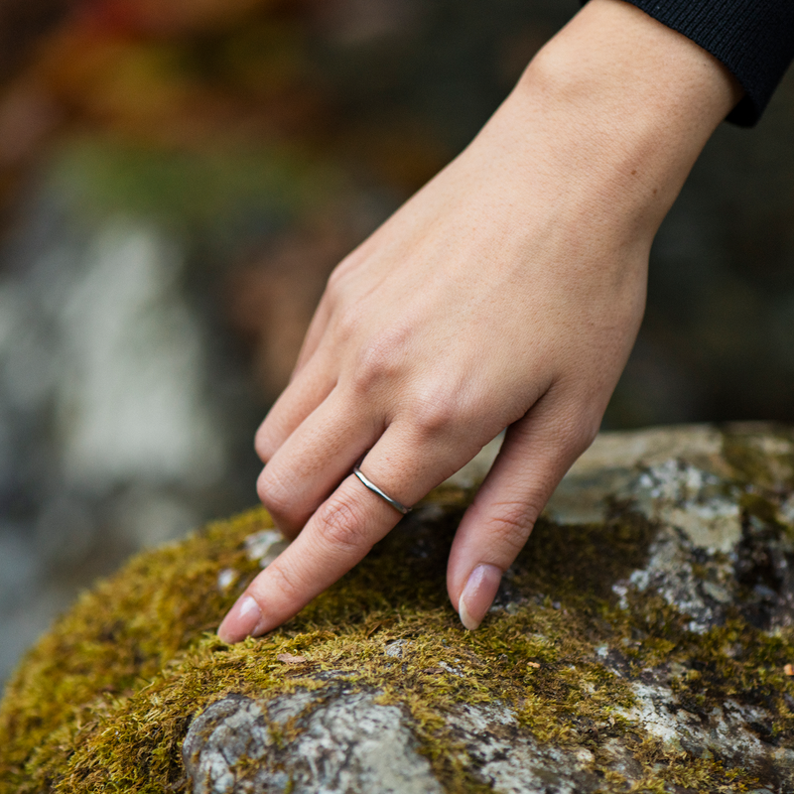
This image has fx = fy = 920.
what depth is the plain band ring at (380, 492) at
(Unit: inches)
9.5 in

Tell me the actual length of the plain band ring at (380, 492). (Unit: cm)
1.8 cm

